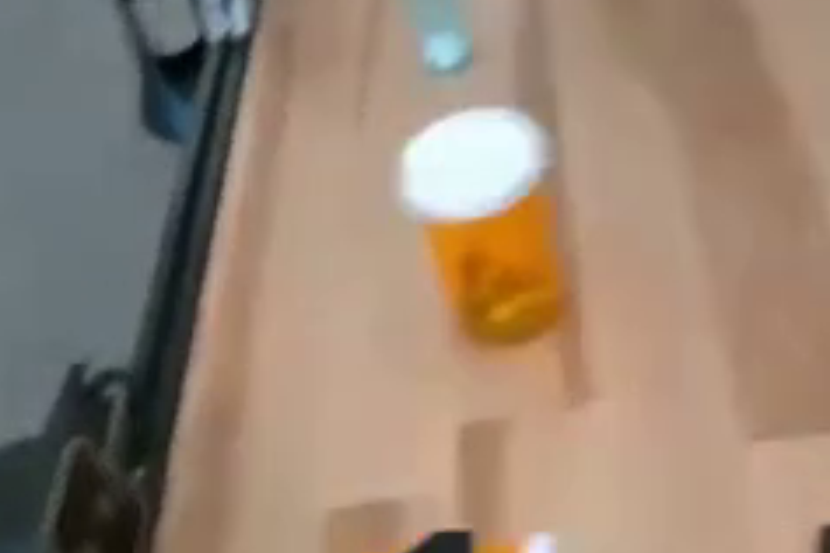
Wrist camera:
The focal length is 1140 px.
Side to side, the width of the white cap at (478, 155) is about 5cm.
The estimated depth of the white cap at (478, 155) from the camera is 35cm.
